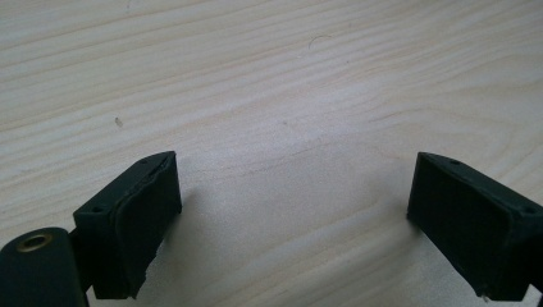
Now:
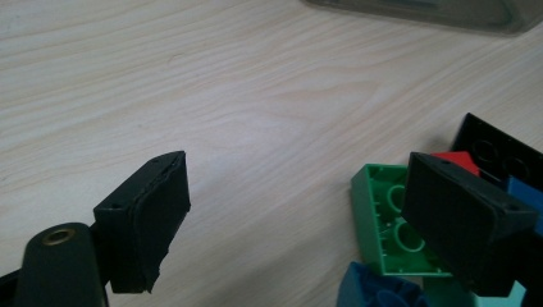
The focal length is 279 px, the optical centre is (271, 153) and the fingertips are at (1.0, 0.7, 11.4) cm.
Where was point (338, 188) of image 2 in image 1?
out of view
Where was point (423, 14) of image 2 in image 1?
out of view
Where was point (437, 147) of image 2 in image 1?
out of view
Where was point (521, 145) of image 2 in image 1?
out of view
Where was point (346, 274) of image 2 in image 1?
out of view
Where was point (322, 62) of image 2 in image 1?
[508, 49]
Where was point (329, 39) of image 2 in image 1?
[511, 20]
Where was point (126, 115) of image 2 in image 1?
[266, 109]
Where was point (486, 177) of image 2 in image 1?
out of view
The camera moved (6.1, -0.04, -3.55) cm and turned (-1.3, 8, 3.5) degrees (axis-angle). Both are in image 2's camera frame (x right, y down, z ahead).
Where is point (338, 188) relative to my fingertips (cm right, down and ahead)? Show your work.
Match in image 1: out of view, so can't triangulate
Depth ≈ 14.7 cm
Right of the camera = (x − centre x) × depth ÷ focal length = (338 − 271) × 14.7 ÷ 279 = 3.5 cm
Down from the camera = (y − centre y) × depth ÷ focal length = (188 − 153) × 14.7 ÷ 279 = 1.8 cm
Offset = (right, down, depth) − fingertips = (3.5, 1.8, 14.7) − (1.0, 0.7, 11.4) = (2.5, 1.1, 3.3) cm
Would closing now pinch that exact spot? no
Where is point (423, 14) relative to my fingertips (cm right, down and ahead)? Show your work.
Match in image 1: out of view, so can't triangulate
Depth ≈ 20.6 cm
Right of the camera ≈ 11.4 cm
Down from the camera ≈ -10.4 cm
Offset = (right, down, depth) − fingertips = (11.4, -10.4, 20.6) − (1.0, 0.7, 11.4) = (10.4, -11.1, 9.2) cm
Would closing now pinch that exact spot? no
